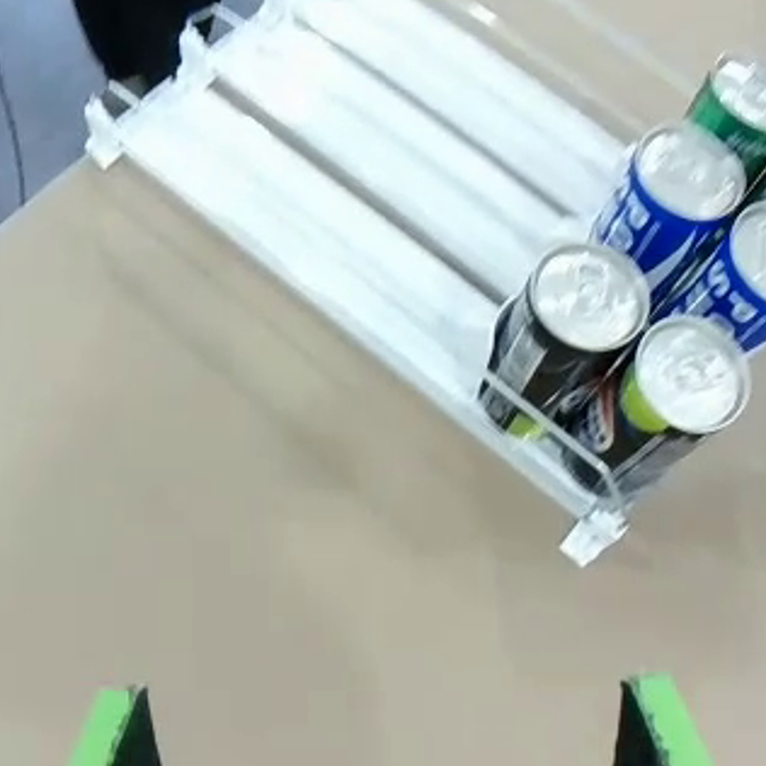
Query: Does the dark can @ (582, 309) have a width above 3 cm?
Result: yes
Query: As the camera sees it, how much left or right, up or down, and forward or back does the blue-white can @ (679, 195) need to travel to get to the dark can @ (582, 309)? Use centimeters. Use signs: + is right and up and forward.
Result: -4.6, -5.2, -0.1
